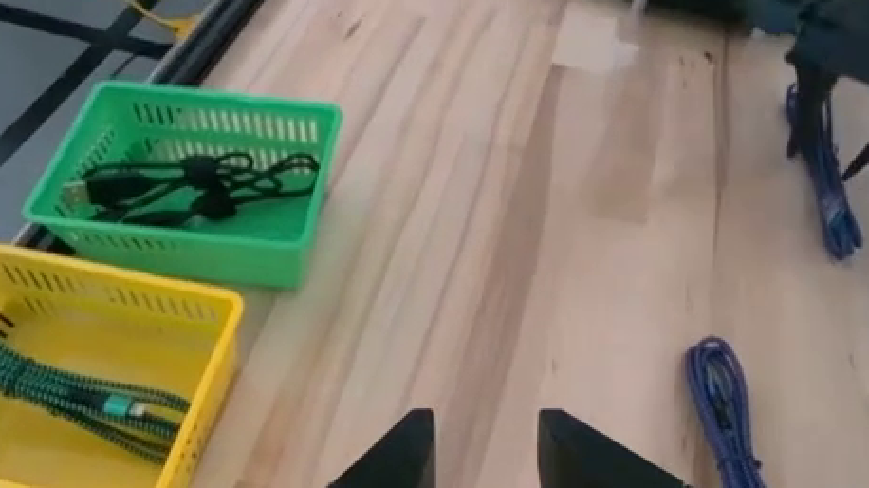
(1) If the camera rolled a full turn around its lens axis, which side of the image would the green basket near column 194, row 177 be on, left or right?
Solution: left
(2) Where should a robot be, right or left of the green basket near column 194, row 177, to push it away from the side edge of the picture it's nearest?
Solution: left
